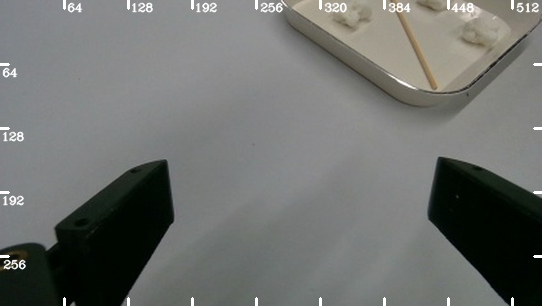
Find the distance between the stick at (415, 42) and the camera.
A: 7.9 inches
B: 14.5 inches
A
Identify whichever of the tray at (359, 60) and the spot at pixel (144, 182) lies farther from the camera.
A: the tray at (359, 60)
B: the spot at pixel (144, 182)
A
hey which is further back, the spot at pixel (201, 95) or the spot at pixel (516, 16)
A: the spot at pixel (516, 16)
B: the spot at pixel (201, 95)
A
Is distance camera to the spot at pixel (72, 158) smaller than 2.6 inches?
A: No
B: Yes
A
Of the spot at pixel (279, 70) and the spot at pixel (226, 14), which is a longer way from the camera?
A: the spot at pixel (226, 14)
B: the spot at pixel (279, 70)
A
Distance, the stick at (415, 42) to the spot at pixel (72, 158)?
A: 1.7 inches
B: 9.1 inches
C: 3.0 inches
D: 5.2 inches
B
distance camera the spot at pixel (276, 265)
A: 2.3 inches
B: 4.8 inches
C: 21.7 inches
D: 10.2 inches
B
